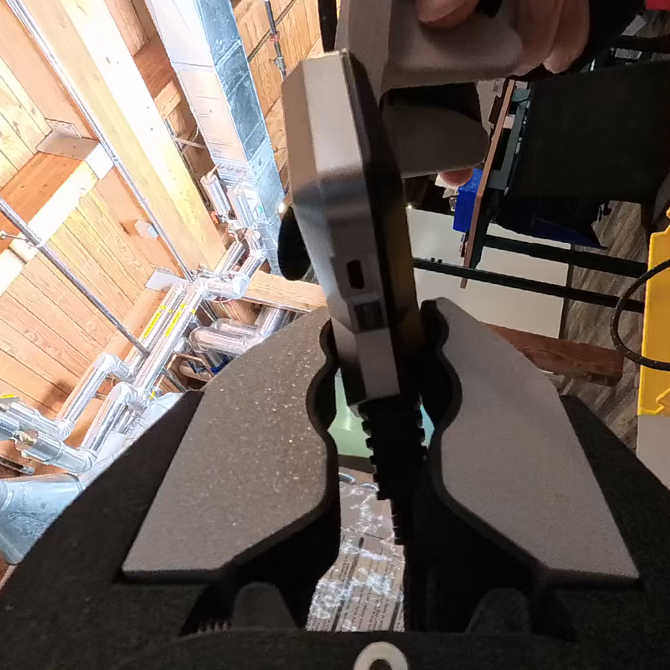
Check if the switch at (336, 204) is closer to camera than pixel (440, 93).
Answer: yep
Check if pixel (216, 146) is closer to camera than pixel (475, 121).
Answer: nope
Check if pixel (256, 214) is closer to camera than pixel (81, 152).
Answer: nope
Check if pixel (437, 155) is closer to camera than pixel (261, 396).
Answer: nope
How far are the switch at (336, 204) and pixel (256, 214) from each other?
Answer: 347.5 centimetres
